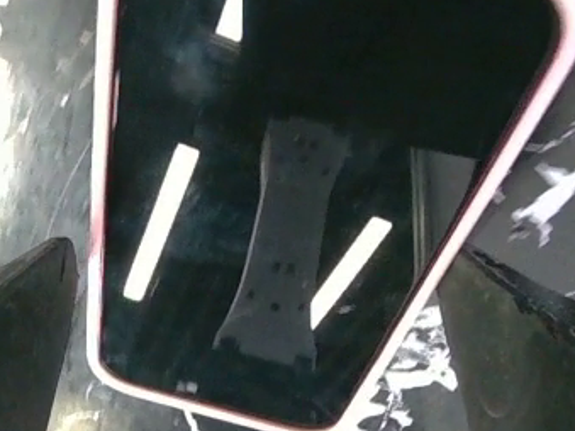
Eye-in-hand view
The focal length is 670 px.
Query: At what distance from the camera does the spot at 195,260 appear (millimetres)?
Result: 154 millimetres
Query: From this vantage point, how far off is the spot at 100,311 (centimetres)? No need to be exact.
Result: 17 centimetres
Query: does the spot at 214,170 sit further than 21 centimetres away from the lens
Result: no
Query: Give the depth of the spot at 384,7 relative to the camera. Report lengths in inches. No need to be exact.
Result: 4 inches
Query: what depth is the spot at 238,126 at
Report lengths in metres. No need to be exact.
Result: 0.12 metres
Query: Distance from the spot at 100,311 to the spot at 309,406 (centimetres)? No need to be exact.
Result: 6 centimetres
